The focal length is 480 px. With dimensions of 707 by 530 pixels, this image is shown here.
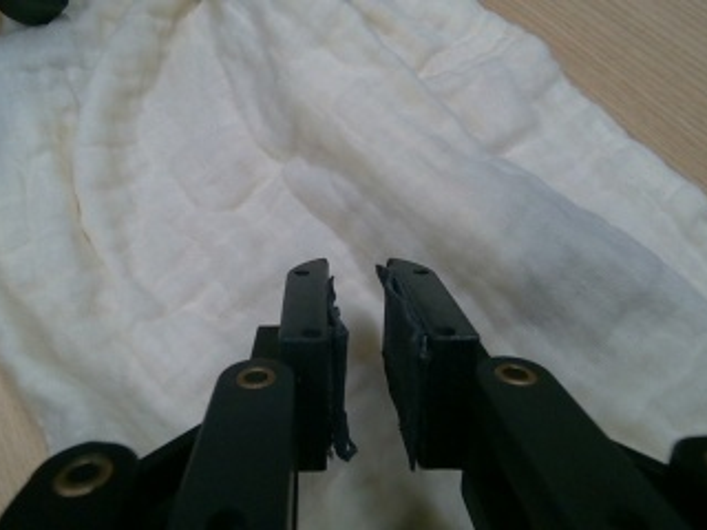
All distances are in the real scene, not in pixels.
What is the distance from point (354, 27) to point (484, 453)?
0.462ft

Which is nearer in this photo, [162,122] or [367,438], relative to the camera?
[367,438]

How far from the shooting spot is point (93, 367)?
0.115 m

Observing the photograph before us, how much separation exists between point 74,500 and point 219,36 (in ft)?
0.513

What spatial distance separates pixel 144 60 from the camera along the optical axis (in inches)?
6.19

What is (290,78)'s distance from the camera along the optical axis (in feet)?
0.509

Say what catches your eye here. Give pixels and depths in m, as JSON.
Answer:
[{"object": "cloth", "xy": [292, 144], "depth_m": 0.145}]

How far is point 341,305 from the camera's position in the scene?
0.395ft

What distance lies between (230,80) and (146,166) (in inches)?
1.61

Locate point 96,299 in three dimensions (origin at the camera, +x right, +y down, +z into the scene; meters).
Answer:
(-0.068, 0.009, 0.122)

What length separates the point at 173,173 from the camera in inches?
5.47

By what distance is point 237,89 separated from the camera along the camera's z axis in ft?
0.503

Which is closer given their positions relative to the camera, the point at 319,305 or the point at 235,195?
the point at 319,305

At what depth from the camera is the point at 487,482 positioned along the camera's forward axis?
68mm

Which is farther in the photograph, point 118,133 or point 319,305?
point 118,133

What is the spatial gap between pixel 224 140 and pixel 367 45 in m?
0.057

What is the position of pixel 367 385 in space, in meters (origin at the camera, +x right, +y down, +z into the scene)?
(0.003, 0.028, 0.114)

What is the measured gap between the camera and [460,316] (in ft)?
0.251
